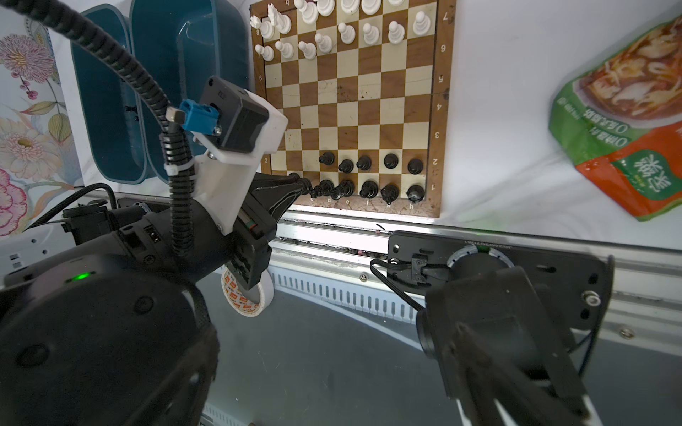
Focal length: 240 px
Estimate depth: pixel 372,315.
33.4 cm
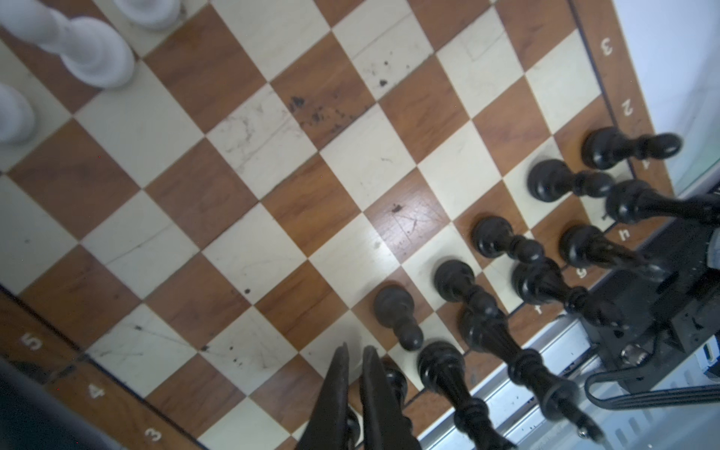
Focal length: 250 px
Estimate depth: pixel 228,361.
9.5 cm
